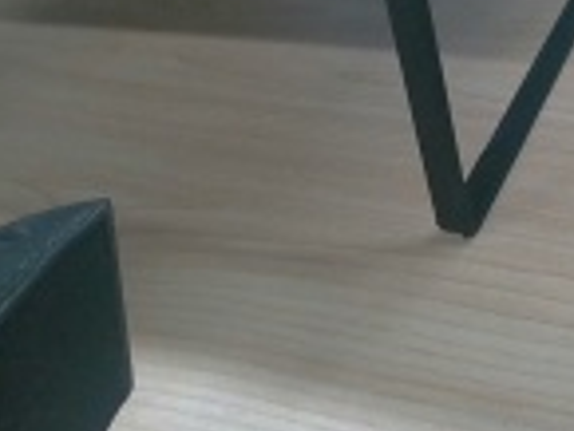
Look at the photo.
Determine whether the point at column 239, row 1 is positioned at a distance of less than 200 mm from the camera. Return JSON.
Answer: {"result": false}
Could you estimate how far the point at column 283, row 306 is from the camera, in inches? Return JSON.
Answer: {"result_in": 12.6}
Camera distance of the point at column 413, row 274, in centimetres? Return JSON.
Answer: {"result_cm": 31.2}
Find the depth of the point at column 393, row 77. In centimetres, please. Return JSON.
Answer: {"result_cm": 43.3}
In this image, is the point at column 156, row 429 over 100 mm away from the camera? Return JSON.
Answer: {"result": true}
